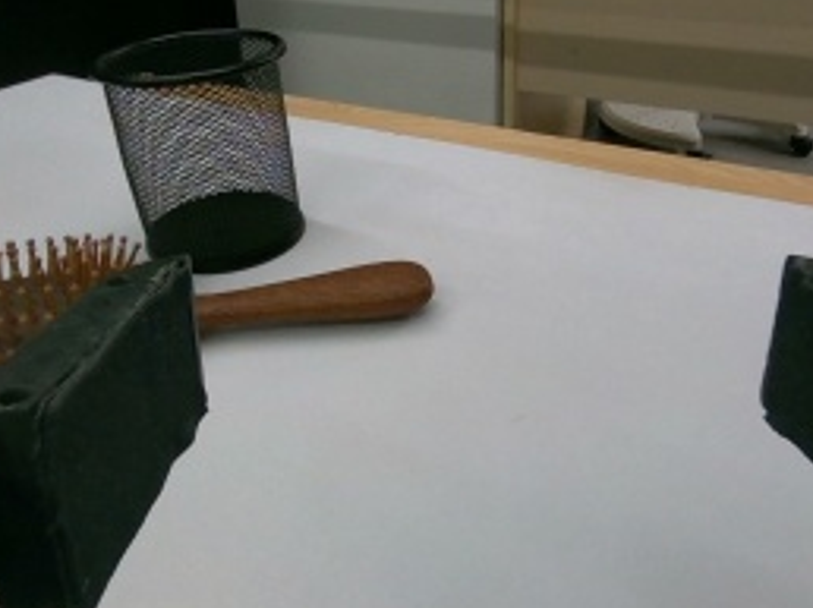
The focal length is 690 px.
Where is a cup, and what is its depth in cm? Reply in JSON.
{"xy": [193, 83], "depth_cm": 28.9}
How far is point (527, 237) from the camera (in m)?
0.355
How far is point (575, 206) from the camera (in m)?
0.383
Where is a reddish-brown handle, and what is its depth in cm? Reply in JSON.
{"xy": [373, 291], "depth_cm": 28.6}
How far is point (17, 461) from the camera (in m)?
0.062
